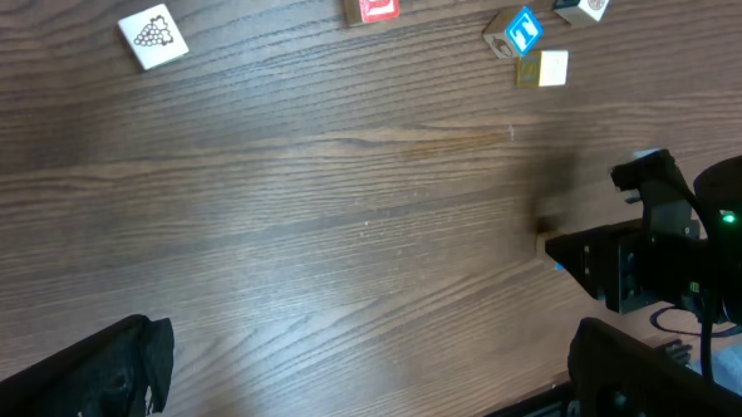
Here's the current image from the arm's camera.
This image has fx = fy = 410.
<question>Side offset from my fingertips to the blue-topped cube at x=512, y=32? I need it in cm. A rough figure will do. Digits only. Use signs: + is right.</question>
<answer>13</answer>
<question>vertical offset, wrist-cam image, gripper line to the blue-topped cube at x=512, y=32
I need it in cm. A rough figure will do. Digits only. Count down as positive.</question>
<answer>-5</answer>
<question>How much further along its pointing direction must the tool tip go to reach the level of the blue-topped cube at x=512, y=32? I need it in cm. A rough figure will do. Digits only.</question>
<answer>29</answer>
